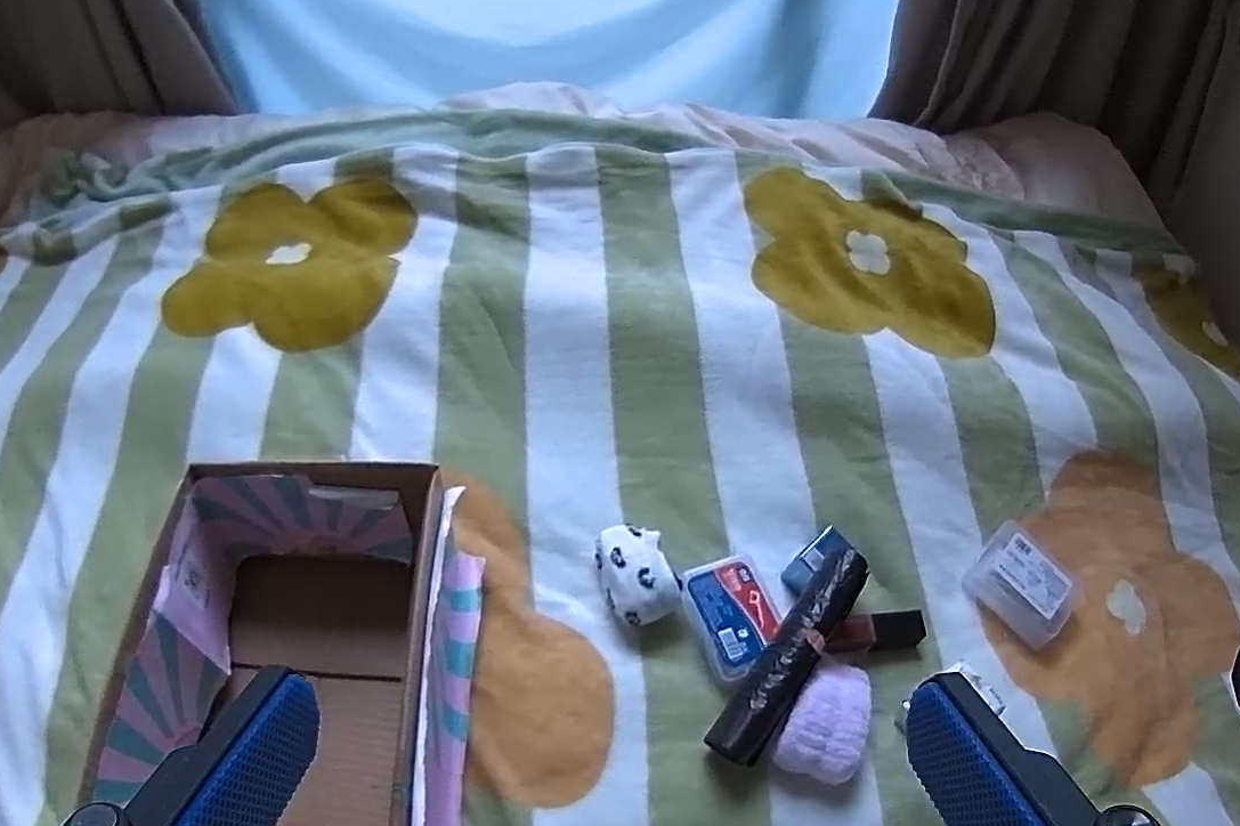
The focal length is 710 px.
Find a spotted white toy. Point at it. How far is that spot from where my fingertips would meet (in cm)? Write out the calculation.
Where the fingertips would meet: pixel (613, 661), depth ≈ 13.1 cm
Spotted white toy: pixel (637, 564), depth ≈ 43.1 cm
Forward = object depth - fingertip depth = 43.1 - 13.1 = 30.0 cm
Right of the fingertips ≈ 1.4 cm
Down from the fingertips ≈ 1.8 cm
Total distance = √(forward² + right² + down²) = √(30.0² + 1.4² + 1.8²) = 30.1 cm
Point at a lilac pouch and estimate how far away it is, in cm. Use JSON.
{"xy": [825, 722], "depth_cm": 36.7}
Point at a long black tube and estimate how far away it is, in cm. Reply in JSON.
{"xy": [786, 655], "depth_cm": 38.3}
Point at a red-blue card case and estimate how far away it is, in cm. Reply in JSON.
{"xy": [734, 607], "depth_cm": 42.5}
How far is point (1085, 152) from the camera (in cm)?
73.5
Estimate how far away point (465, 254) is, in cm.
59.8
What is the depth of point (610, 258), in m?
0.610
